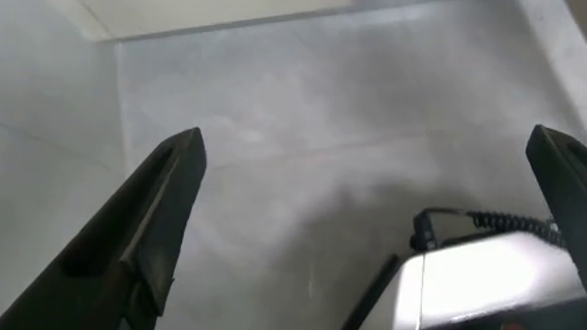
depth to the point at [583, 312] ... 0.517 m
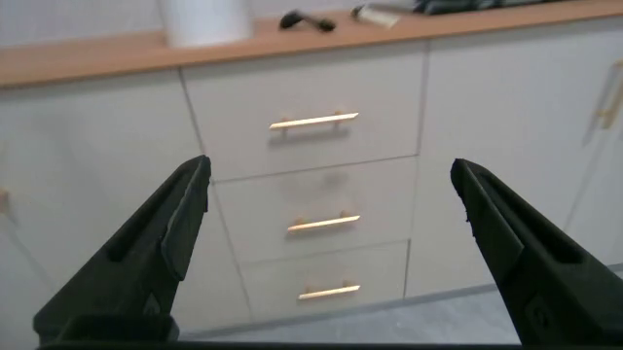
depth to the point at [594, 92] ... 0.621 m
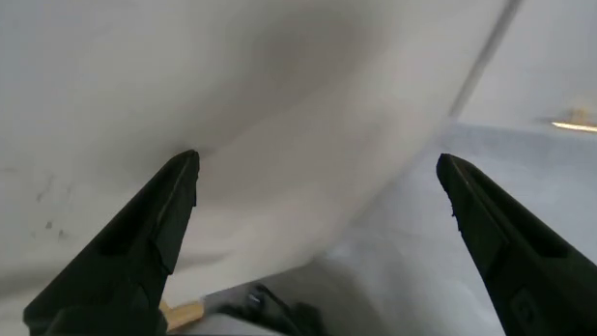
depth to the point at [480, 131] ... 0.692 m
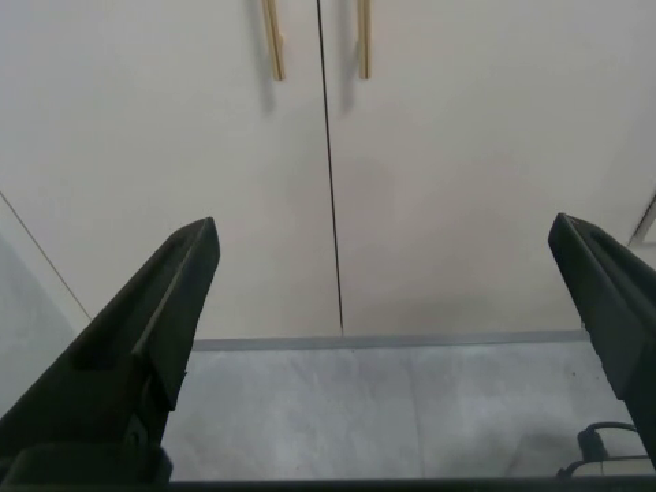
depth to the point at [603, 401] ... 0.740 m
